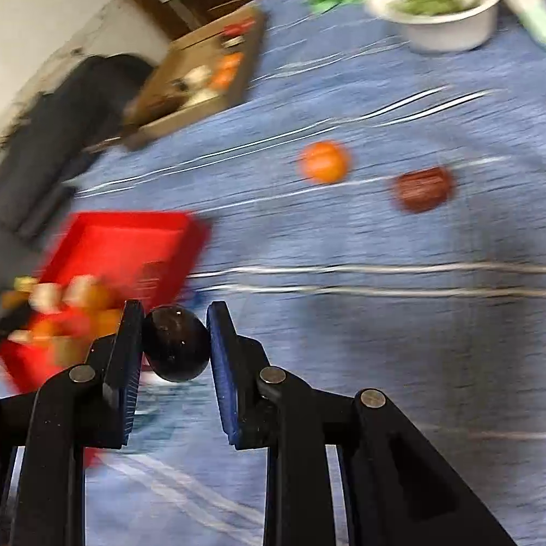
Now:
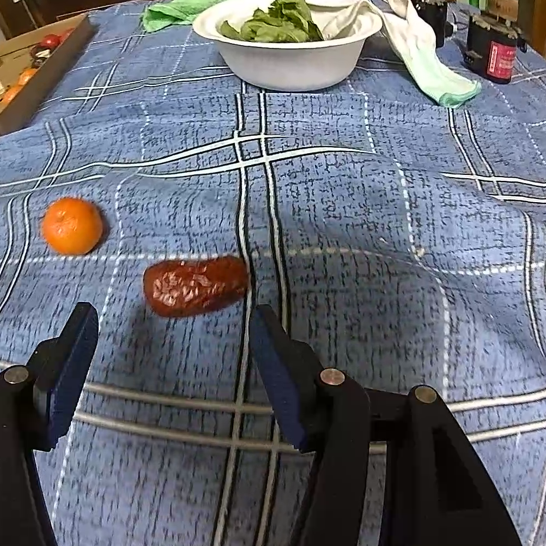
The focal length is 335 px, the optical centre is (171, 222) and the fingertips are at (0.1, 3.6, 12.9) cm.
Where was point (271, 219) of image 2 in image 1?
[461, 145]
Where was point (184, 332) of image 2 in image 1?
[423, 222]
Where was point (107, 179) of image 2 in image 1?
[337, 130]
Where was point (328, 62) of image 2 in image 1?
[472, 28]
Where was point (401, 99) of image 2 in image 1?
[527, 51]
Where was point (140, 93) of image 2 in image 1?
[337, 66]
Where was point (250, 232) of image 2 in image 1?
[451, 152]
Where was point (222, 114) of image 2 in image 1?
[407, 76]
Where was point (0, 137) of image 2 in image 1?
[221, 112]
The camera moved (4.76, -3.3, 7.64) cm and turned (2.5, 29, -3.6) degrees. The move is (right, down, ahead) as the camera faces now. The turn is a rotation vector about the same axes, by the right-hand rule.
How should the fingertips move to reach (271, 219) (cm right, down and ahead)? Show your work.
In image 1: (461, 145)
Lens distortion: too large to triangulate
Depth: about 15.1 cm
Right of the camera = (x - centre x) * depth / focal length = (271 - 171) * 15.1 / 335 = 4.5 cm
Down from the camera = (y - centre y) * depth / focal length = (219 - 222) * 15.1 / 335 = -0.1 cm
Offset = (right, down, depth) - fingertips = (4.5, -0.1, 15.1) - (0.1, 3.6, 12.9) = (4.4, -3.7, 2.2) cm
Between the fingers? no
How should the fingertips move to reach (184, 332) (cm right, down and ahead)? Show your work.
In image 1: (423, 222)
Lens distortion: large, but it has little effect on this depth
With the camera's turn undone = (423, 222) rotated by (-2.5, -29, 3.6) degrees = (217, 244)
Disparity in y = 244 - 332 = -88 px
Pixels from centre = 244 - 222 = 22 px
Depth = (focal length * move down - pixels from centre * move ahead) / disparity = (335 * (-3.3) - 22 * 7.64) / (-88) = (-1105.5 - 168.08) / (-88) = -1273.58 / (-88) = 14.5 cm
Right of the camera: about 0.6 cm
Down from the camera: about 5.0 cm
Offset = (right, down, depth) - fingertips = (0.6, 5.0, 14.5) - (0.1, 3.6, 12.9) = (0.5, 1.4, 1.6) cm
Between the fingers? maybe
